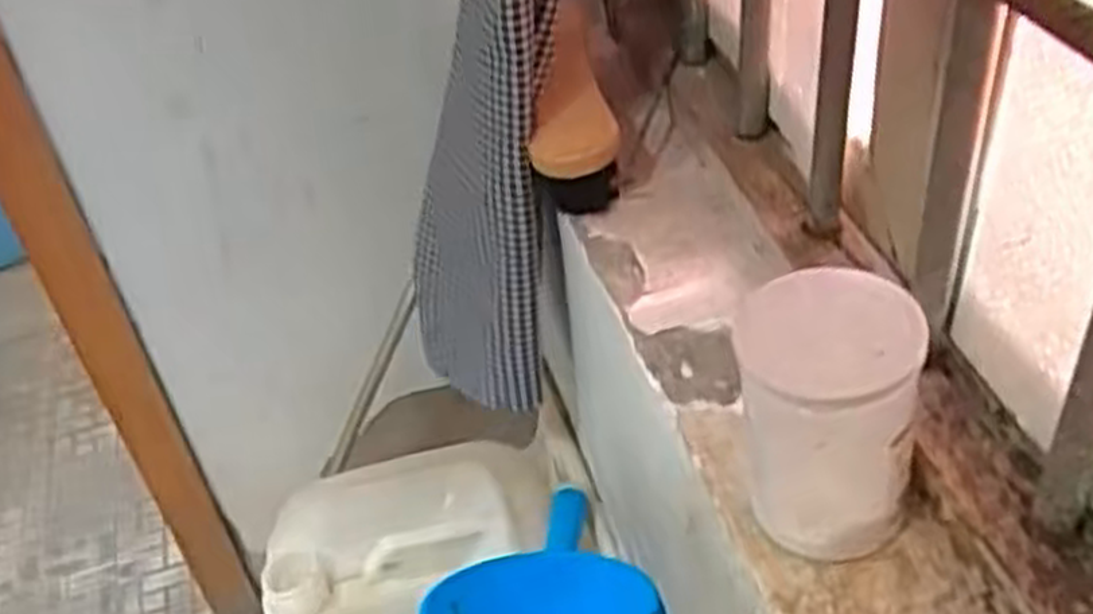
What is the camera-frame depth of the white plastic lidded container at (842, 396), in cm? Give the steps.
Edges: (831, 267), (831, 561)
Actual span parallel to the image plane ≈ 15.0 cm
Apparent span = 561 − 267 = 294 px
Focal length ≈ 1080 px
Depth = focal length × actual span / apparent span = 1080 × 15.0 / 294 = 55.1 cm
